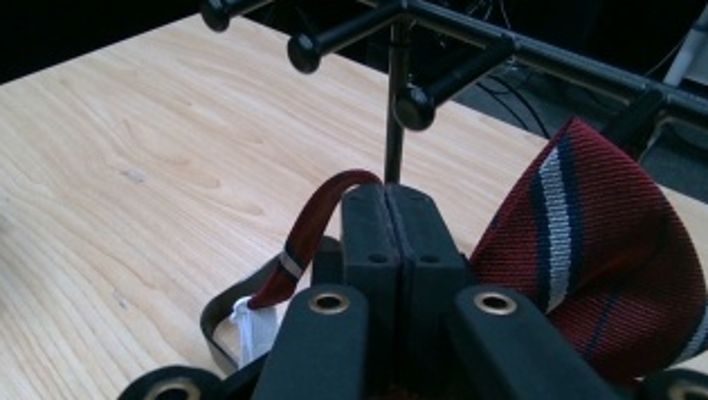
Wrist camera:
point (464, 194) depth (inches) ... 15
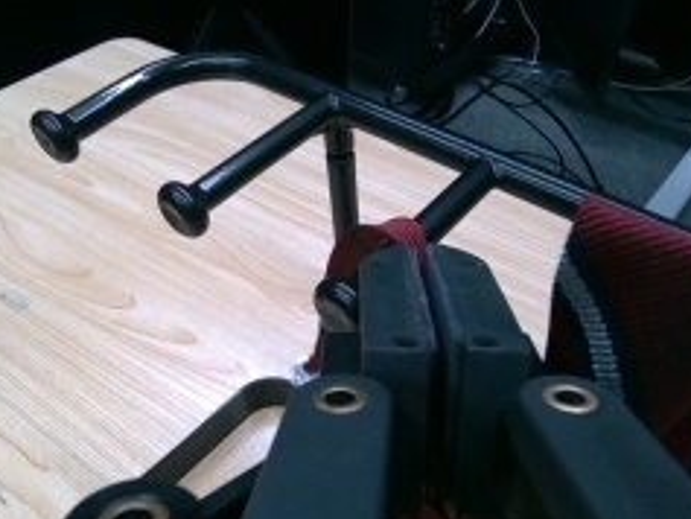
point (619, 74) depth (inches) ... 72
